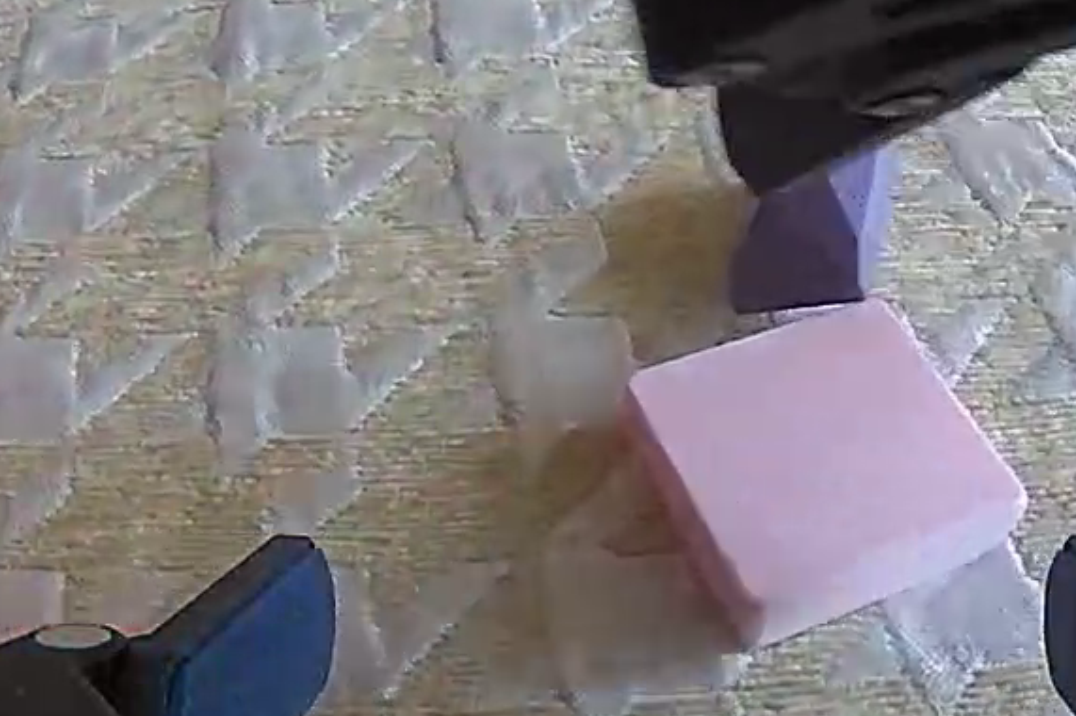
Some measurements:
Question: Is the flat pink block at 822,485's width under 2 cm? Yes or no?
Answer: No

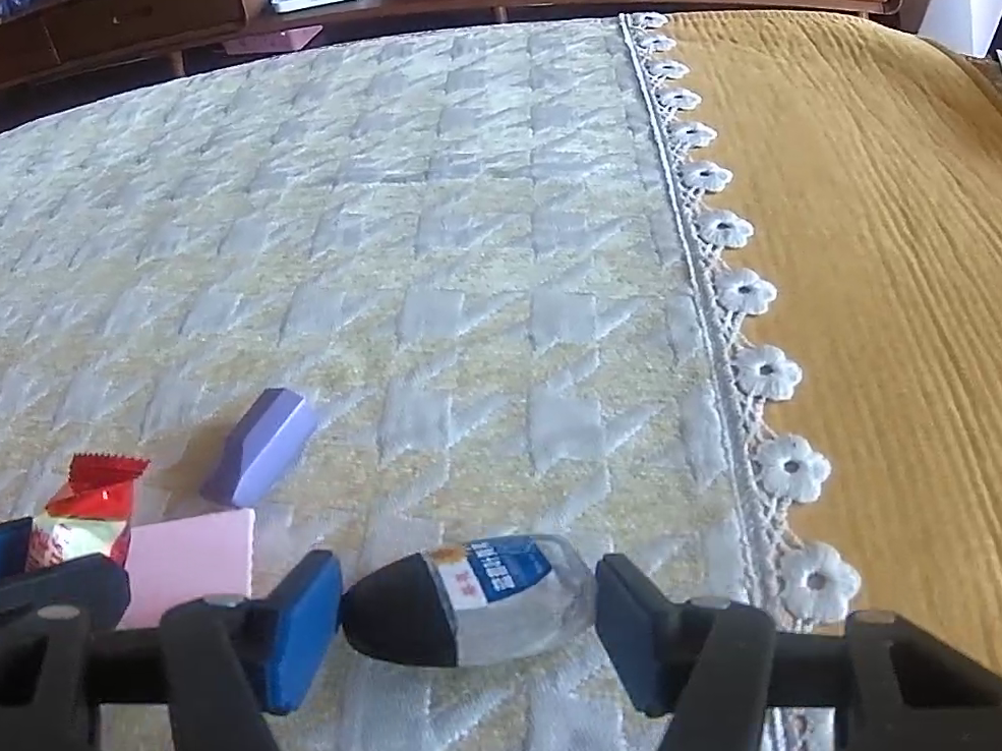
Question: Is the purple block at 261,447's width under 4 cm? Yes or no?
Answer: Yes

